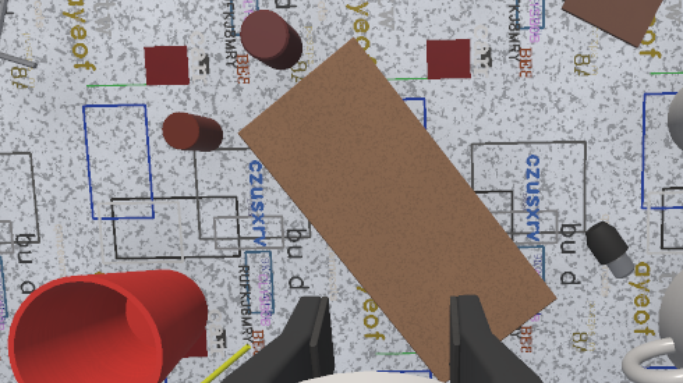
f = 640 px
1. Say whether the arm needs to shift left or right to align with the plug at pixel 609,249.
right
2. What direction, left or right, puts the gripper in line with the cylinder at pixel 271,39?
left
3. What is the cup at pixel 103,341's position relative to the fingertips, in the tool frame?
left 18.3 centimeters, down 13.3 centimeters, forward 17.6 centimeters
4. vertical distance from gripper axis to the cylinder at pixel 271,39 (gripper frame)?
up 3.0 centimeters
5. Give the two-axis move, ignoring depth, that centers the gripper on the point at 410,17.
right 0.0 centimeters, up 3.5 centimeters
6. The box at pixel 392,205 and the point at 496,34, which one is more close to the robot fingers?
the box at pixel 392,205
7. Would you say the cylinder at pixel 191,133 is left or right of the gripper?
left
